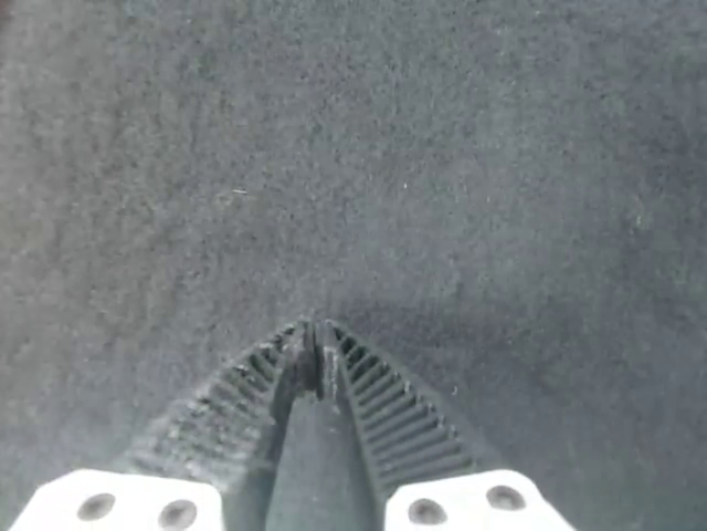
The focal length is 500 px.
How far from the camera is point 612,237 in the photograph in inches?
5.59

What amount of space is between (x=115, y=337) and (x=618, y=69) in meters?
0.156

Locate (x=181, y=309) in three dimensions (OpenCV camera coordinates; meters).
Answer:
(-0.045, 0.014, 0.137)

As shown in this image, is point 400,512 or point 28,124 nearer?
point 400,512

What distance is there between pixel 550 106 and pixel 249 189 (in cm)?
8.6

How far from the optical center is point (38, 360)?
5.31 inches

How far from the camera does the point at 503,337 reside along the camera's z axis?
141 mm

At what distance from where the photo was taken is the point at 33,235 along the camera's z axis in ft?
0.449

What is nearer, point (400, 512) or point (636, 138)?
point (400, 512)

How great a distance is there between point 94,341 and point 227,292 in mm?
38

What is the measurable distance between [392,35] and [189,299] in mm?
92

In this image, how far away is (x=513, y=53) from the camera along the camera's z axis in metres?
0.140

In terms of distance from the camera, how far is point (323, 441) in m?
0.135

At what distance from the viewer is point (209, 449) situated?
8.6cm

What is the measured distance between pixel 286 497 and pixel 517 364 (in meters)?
0.073

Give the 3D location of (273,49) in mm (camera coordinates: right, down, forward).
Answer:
(-21, -58, 140)

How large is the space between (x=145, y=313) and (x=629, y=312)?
0.442 feet

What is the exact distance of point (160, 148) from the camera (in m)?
0.139

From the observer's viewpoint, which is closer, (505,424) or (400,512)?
(400,512)

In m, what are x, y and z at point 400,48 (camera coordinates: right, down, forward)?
(0.015, -0.059, 0.140)

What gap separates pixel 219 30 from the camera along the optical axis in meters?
0.141
